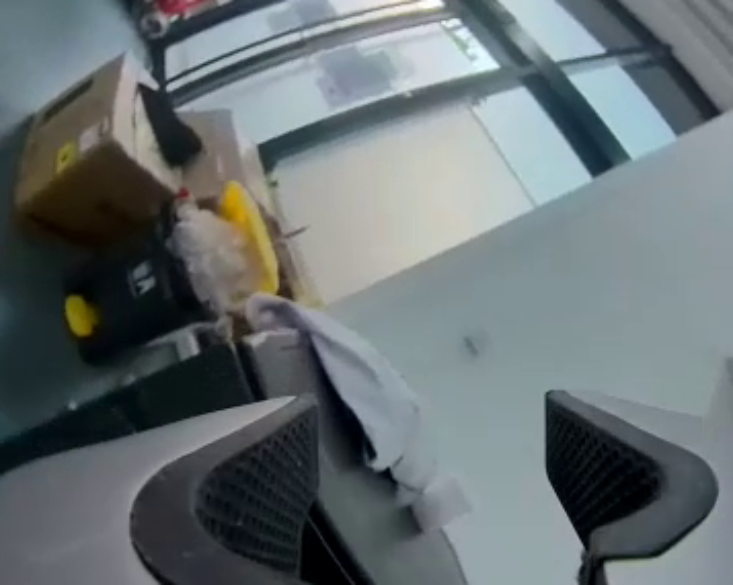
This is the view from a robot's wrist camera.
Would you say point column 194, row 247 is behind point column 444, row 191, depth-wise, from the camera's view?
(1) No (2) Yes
(1) No
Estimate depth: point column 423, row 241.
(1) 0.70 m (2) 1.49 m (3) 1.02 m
(2) 1.49 m
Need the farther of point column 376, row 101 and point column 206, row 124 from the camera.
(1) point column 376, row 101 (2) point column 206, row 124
(1) point column 376, row 101
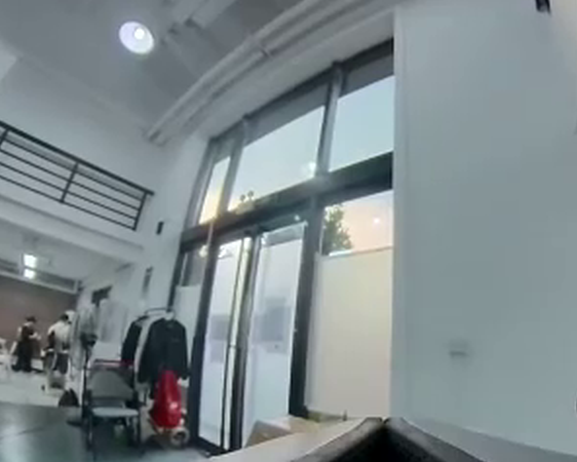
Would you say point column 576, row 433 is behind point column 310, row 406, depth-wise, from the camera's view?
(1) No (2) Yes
(1) No
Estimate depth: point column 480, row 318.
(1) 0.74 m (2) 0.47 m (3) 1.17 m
(3) 1.17 m
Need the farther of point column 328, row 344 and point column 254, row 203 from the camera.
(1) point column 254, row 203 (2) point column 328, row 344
(1) point column 254, row 203
